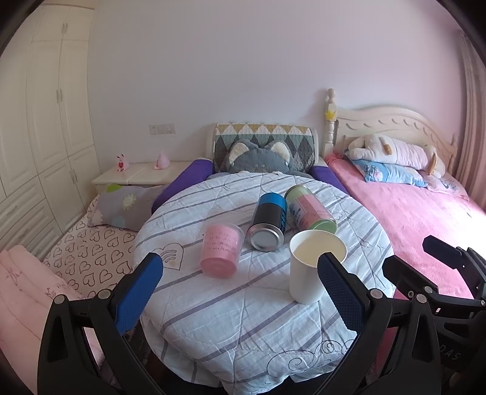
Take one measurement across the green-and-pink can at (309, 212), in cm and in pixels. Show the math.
Real size ≈ 6.5 cm
Edges: (295, 225), (321, 202)
Apparent size = sqrt((321 - 295)^2 + (225 - 202)^2) = 35 px
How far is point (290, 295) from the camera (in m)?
0.233
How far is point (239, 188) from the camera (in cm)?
52.6
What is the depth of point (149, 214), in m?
0.989
